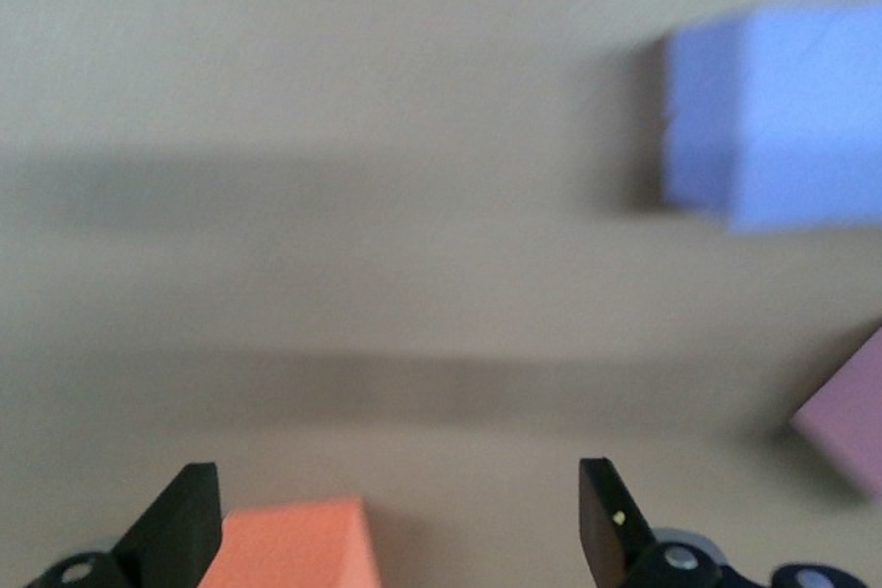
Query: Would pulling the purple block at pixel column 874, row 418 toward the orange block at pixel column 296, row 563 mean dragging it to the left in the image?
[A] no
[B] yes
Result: B
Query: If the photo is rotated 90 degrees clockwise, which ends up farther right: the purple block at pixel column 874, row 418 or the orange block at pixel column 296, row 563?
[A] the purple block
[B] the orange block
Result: A
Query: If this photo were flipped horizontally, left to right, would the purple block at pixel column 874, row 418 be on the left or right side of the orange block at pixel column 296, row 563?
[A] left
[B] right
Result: A
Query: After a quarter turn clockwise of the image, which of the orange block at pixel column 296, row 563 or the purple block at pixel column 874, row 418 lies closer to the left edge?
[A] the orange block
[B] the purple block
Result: A
